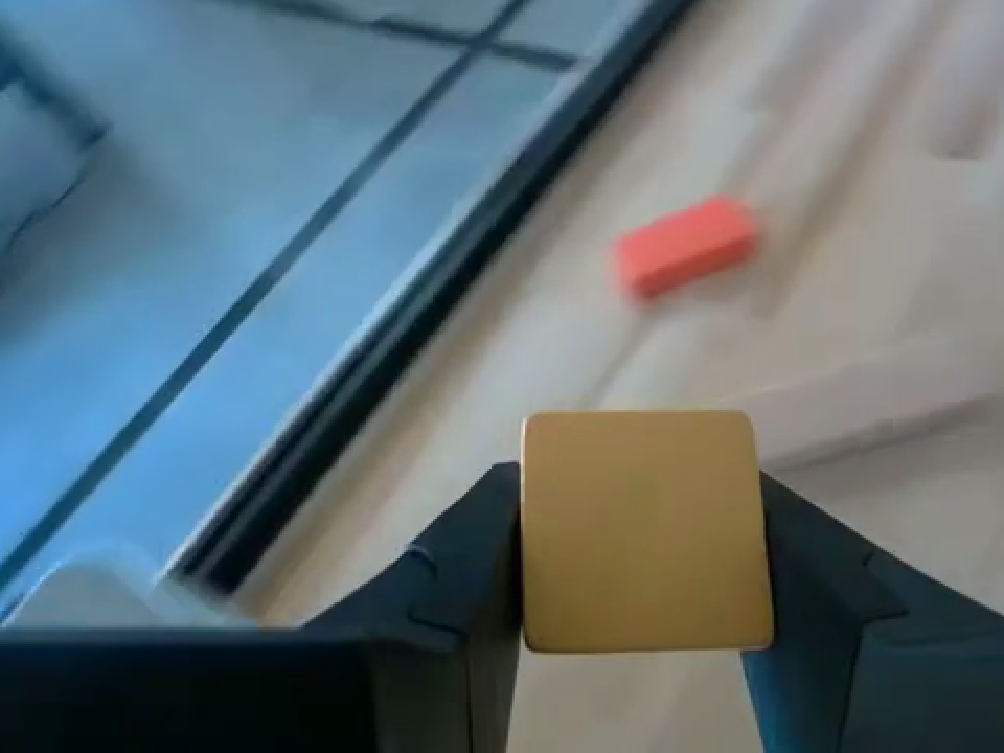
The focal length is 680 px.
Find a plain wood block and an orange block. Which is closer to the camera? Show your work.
Plain wood block: pixel (645, 544), depth ≈ 8.2 cm
Orange block: pixel (695, 241), depth ≈ 30.3 cm
Compare the depths: 8.2 < 30.3
Closer: plain wood block
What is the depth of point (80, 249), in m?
2.141
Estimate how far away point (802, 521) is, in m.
0.084
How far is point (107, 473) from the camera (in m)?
1.602
